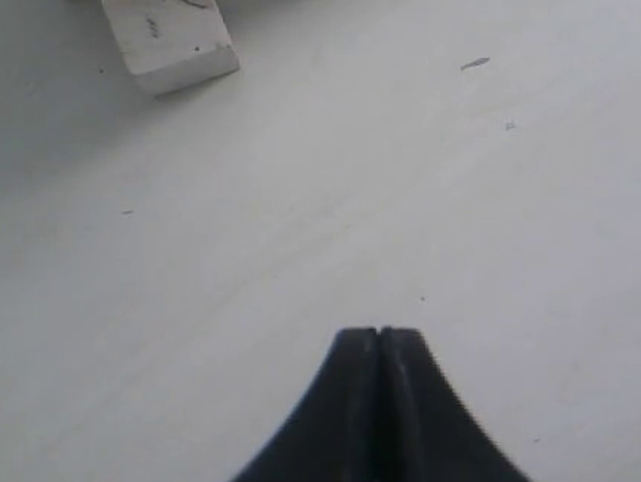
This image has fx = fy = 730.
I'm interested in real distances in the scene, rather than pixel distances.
### If I drew a straight line from the spot at (583, 48) to the spot at (296, 195), how long would it be? Tell me briefly.
~14.7 centimeters

### The spot at (323, 78) is how far from the camera? Tell me briefly.
Estimated at 32.0 centimeters.

### Quick one: depth of the spot at (583, 48)? Tell me briefly.
Estimated at 32.2 centimeters.

### Depth of the spot at (436, 241) from the viewer? Tell me briefly.
32.0 centimeters or so.

### how far apart the spot at (128, 261) and the spot at (84, 234)
Tell me briefly.
Roughly 2.2 centimeters in a straight line.

### Estimate how far from the lens the spot at (296, 195) is. Tell me briefly.
About 31.9 centimeters from the camera.

### Depth estimate for the spot at (84, 234), please. Tell me briefly.
About 31.8 centimeters from the camera.

